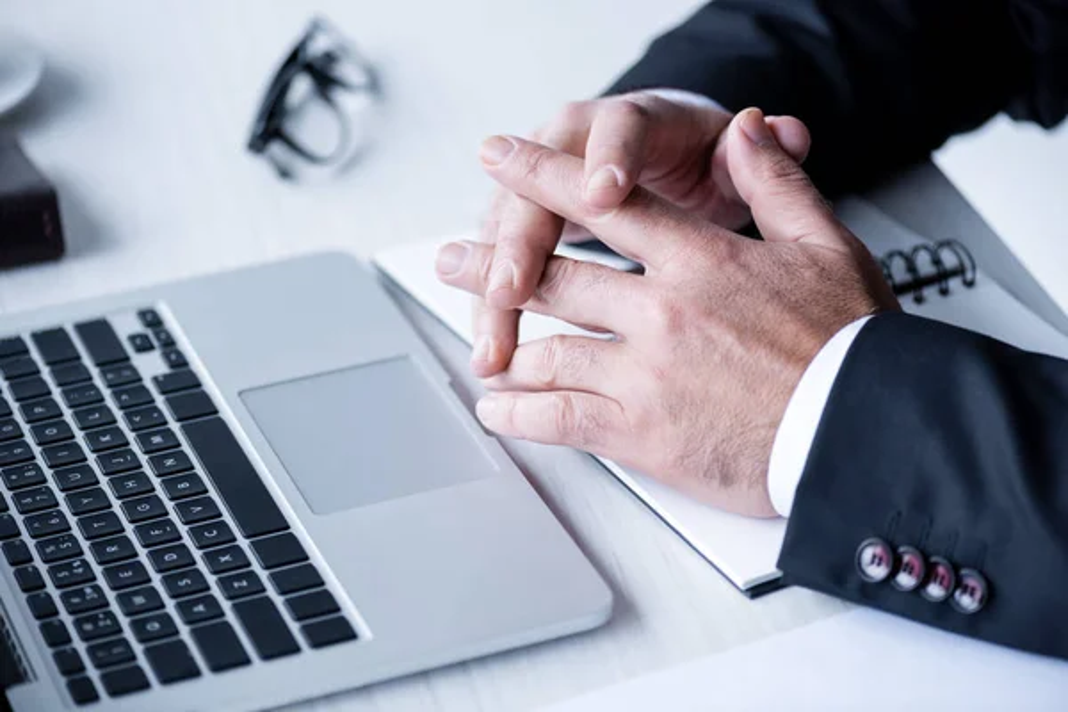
line length the surface at <906, 420> to the shirt cuff at <805, 419> - 5 centimetres.
line length the eyeglasses at <314, 104> to the keyboard key at <234, 477> - 42 centimetres.
line length the surface at <40, 223> to the surface at <321, 590> - 33 centimetres.
measured depth of the shirt cuff at <805, 419> - 94 centimetres.
closest between the surface at <741, 527> and the eyeglasses at <314, 104> - The surface at <741, 527>.
the surface at <40, 223> depth - 111 centimetres.
depth reading for the keyboard key at <234, 477> - 94 centimetres.
depth reading for the surface at <906, 420> - 92 centimetres.
